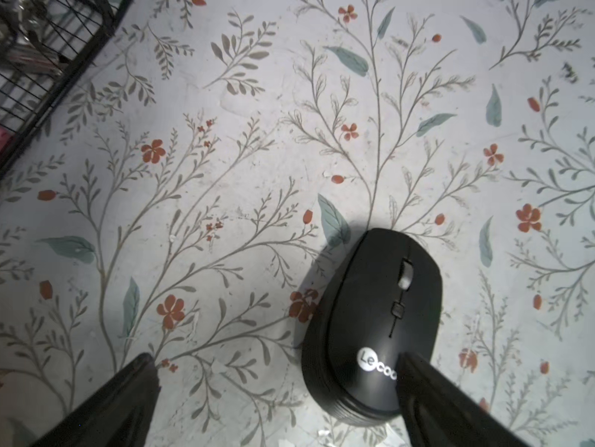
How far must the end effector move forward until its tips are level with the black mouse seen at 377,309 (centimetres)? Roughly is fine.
Roughly 3 centimetres.

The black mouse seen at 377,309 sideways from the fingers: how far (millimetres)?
51 millimetres to the right.

